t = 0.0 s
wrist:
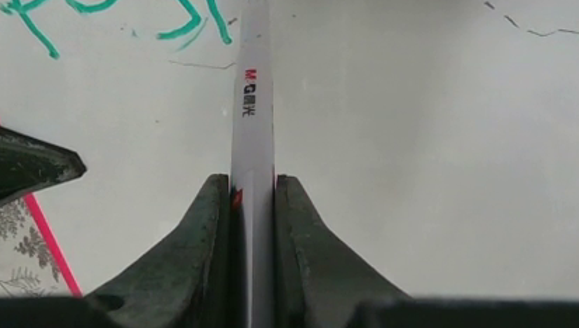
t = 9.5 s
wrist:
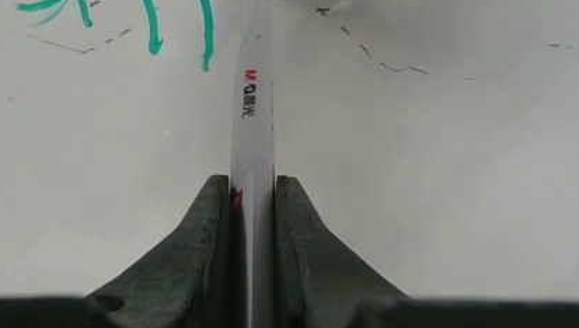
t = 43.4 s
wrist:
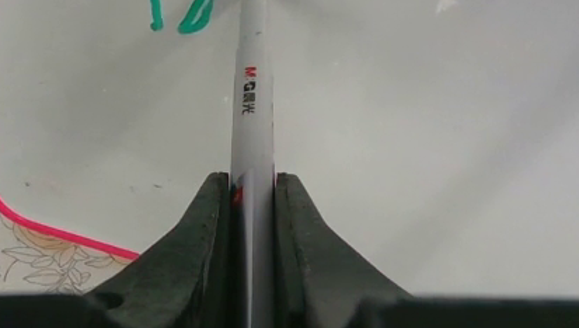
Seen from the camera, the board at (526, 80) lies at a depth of 20.0 centimetres.
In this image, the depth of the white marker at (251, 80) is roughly 15.2 centimetres.
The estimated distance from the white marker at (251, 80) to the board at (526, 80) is 10.0 centimetres.
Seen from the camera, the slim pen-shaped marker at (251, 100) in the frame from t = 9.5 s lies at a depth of 15.0 centimetres.
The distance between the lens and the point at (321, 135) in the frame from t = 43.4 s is 22.5 centimetres.
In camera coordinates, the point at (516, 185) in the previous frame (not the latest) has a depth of 22.9 centimetres.
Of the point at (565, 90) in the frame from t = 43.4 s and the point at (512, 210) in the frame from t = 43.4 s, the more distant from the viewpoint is the point at (512, 210) in the frame from t = 43.4 s.
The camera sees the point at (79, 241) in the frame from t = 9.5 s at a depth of 28.0 centimetres.
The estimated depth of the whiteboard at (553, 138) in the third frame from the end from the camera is 23.2 centimetres.
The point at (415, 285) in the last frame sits 28.3 centimetres from the camera.
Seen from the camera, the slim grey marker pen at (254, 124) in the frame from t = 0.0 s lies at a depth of 14.3 centimetres.
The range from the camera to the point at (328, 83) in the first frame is 22.1 centimetres.
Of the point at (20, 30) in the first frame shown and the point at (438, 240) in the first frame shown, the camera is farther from the point at (438, 240) in the first frame shown.
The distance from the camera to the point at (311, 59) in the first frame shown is 21.3 centimetres.
